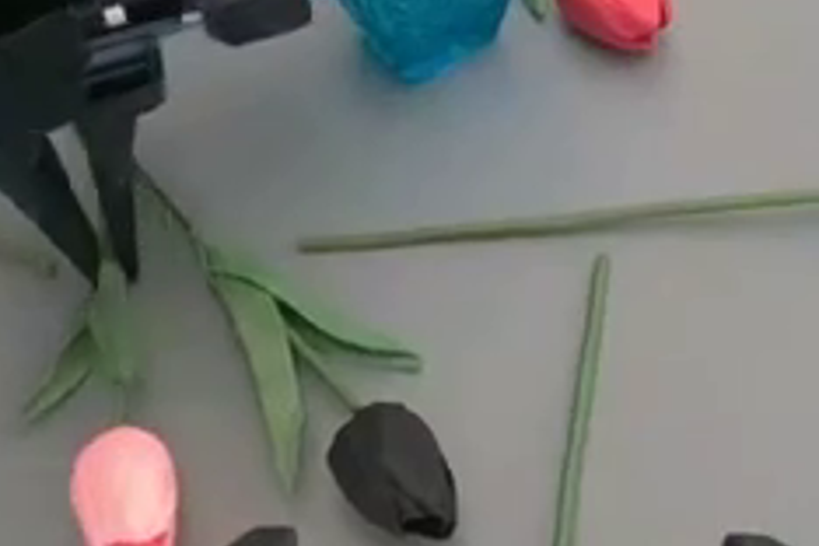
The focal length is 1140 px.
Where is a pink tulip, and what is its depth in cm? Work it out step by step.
Location: (120, 498)
Edges: (71, 502), (180, 502)
Span in the image = 180 - 71 = 109 px
Actual span ≈ 3.3 cm
Depth = focal length * actual span / span in the image = 1140 * 3.3 / 109 = 34.5 cm
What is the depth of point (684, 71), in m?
0.410
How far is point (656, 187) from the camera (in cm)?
39.0
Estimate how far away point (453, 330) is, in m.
0.378
